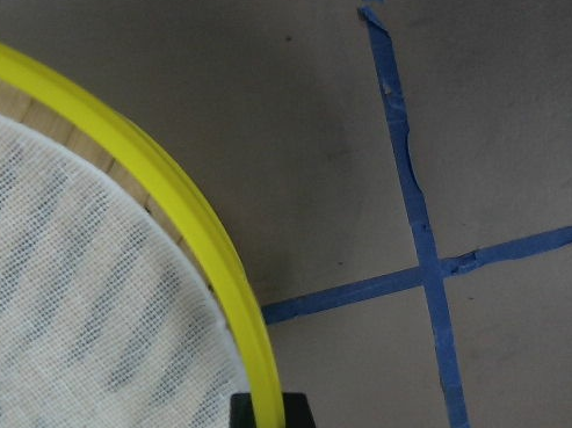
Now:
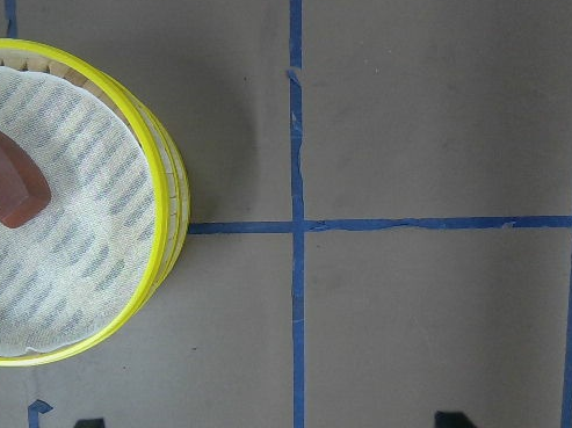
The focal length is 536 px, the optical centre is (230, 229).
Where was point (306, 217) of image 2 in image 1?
[442, 254]
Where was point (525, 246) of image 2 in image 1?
out of view
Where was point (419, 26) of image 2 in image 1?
out of view
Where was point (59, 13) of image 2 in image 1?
out of view
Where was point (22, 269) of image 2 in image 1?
out of view
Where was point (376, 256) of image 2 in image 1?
[566, 291]
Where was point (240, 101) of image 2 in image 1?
[289, 80]
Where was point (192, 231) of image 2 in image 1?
hidden
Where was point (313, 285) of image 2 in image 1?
[475, 364]
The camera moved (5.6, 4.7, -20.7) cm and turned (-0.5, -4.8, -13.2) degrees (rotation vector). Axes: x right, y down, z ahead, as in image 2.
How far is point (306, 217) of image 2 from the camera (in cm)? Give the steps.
Match in image 1: (442, 254)
Lens distortion: small
With the camera's turn undone = (442, 254) rotated by (0.5, 4.8, 13.2) degrees = (484, 305)
Shift in x = 484 − 306 = 178 px
Pixels from centre = 484 − 230 = 254 px
Depth = (focal length × move right − pixels from centre × move ahead) / shift = (536 × 5.6 − 254 × (-20.7)) / 178 = (3001.6 − (-5257.8)) / 178 = 8259.4 / 178 = 46.4 cm
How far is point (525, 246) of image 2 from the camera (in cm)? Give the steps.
Match in image 1: out of view, so can't triangulate
Depth ≈ 46.0 cm
